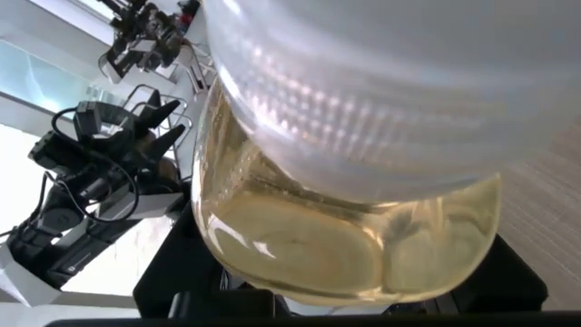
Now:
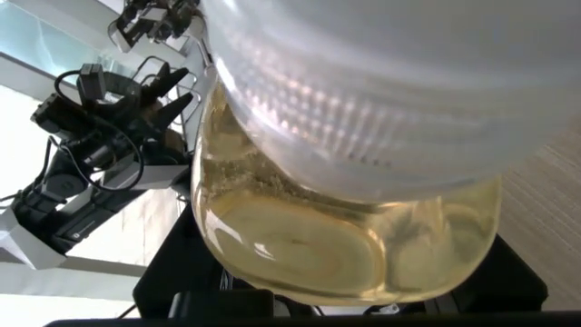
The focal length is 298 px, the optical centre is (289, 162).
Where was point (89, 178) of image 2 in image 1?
[85, 210]
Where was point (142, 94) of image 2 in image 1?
[136, 127]
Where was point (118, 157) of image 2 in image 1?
[113, 189]
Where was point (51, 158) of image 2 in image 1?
[46, 193]
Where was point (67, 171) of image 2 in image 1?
[63, 205]
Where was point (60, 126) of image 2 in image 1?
[56, 162]
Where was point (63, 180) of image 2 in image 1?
[59, 214]
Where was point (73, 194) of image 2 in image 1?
[69, 228]
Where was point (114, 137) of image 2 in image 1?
[110, 169]
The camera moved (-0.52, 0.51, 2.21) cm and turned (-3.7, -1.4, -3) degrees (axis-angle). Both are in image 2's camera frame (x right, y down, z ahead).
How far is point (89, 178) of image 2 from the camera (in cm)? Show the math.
In image 1: (85, 210)
Lens distortion: small
Corrected for the turn = (85, 210) rotated by (3.7, 1.4, 3) degrees = (95, 180)
Shift in x = 95 - 89 = 6 px, too small to triangulate
Estimated depth ≈ 49.2 cm
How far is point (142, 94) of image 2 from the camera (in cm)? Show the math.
In image 1: (136, 127)
Lens distortion: small
Corrected for the turn = (136, 127) rotated by (3.7, 1.4, 3) degrees = (146, 100)
Shift in y = 100 - 94 = 6 px, too small to triangulate
Estimated depth ≈ 50.1 cm
